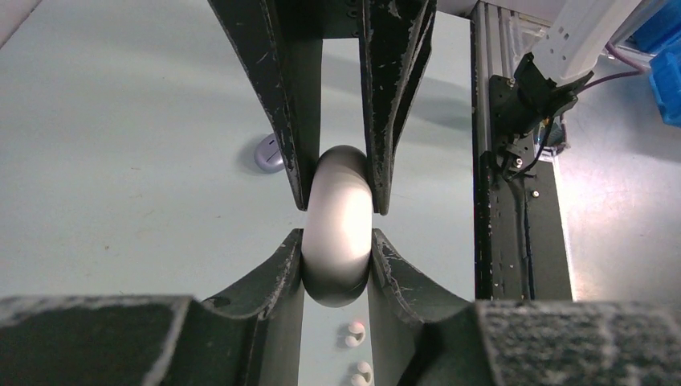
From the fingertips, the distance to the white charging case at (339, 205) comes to 3 cm.
